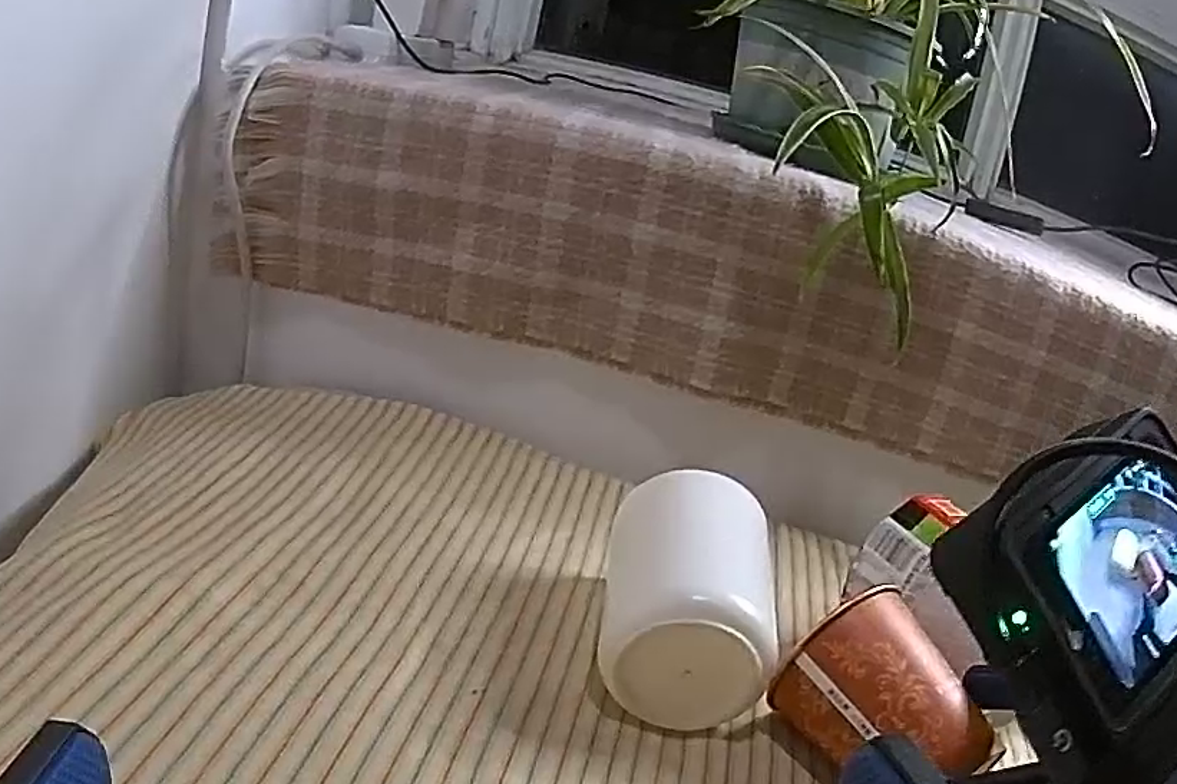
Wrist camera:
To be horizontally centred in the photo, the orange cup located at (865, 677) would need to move left.
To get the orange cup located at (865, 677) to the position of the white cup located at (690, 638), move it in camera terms 68 millimeters to the left, 15 millimeters up and 16 millimeters forward.
